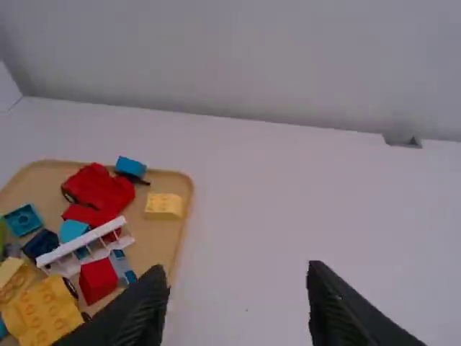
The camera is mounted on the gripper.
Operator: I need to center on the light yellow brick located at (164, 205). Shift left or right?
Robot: I'd say left.
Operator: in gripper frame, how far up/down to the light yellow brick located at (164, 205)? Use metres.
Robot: The gripper's vertical error to the light yellow brick located at (164, 205), expressed in its own frame, is 0.13 metres down.
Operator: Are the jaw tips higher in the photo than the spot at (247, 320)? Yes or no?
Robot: Yes.
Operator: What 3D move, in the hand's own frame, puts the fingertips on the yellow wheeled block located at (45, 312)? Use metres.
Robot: You'd move 0.19 metres left, 0.17 metres down and 0.12 metres forward.
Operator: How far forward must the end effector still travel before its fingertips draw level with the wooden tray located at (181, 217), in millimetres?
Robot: Looks like 251 millimetres.
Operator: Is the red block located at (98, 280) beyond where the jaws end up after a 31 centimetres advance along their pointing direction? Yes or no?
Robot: no
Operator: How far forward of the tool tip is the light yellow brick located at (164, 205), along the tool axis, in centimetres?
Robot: Estimated 25 centimetres.
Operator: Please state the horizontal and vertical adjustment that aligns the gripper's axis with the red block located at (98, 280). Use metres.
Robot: To center the red block located at (98, 280) on the tool axis, the gripper moves 0.15 metres left and 0.16 metres down.
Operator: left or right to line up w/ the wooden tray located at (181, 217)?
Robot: Left.
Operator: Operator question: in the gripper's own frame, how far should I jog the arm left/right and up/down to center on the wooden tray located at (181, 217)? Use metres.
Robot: The alignment correction needed for the wooden tray located at (181, 217) in the tool frame is 0.08 metres left and 0.15 metres down.
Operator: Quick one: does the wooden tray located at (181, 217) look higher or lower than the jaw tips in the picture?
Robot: The wooden tray located at (181, 217) is higher in the picture.
